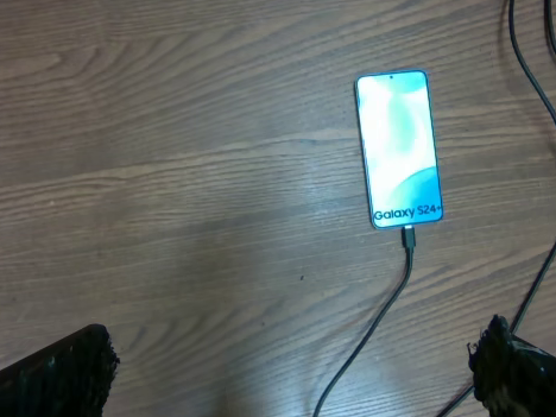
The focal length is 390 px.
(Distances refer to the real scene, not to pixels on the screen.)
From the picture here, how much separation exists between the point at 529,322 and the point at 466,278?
87mm

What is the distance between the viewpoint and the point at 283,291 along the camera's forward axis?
1.302 feet

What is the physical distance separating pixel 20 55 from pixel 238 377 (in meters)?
0.39

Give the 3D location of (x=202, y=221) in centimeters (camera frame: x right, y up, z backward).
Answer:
(-7.6, -1.3, -39.7)

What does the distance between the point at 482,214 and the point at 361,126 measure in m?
0.16

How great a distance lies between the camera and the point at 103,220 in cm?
39.6

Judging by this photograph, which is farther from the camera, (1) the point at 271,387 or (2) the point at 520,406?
(1) the point at 271,387

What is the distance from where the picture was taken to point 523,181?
399mm

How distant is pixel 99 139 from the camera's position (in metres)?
0.40

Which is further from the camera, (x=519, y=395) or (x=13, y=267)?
(x=13, y=267)

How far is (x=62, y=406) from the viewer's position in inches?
3.26

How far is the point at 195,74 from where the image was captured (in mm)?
397

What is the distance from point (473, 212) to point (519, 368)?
0.36 m

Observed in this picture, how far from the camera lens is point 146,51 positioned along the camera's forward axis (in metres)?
0.40

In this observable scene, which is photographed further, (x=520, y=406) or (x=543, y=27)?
(x=543, y=27)

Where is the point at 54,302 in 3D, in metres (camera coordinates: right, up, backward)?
(-0.223, -0.094, -0.396)

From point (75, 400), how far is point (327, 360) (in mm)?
345

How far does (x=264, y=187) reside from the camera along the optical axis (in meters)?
0.40

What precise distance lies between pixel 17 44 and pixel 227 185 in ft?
0.82

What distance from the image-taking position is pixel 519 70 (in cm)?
40.0

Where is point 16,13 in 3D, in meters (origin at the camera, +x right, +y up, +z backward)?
(-0.259, 0.193, -0.397)
